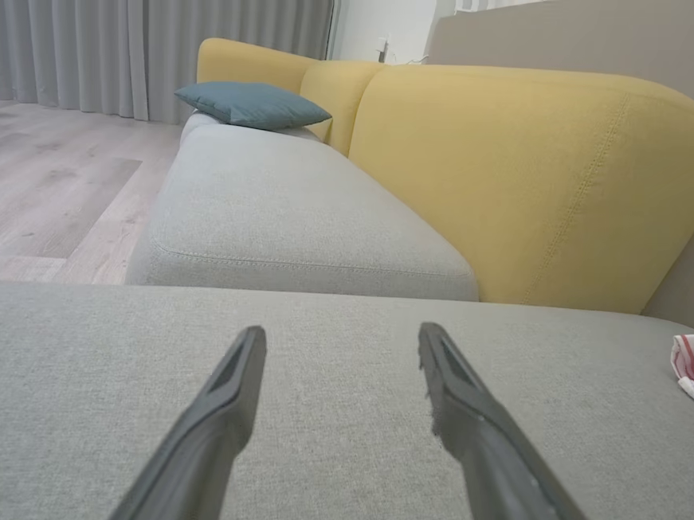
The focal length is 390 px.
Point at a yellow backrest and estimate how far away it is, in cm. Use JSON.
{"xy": [553, 165], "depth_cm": 59.2}
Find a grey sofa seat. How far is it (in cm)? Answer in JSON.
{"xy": [15, 386], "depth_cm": 22.5}
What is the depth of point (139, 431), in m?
0.212
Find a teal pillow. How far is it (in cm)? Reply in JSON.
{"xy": [256, 105], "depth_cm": 148.0}
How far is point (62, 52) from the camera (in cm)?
280.1
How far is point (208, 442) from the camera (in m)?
0.072
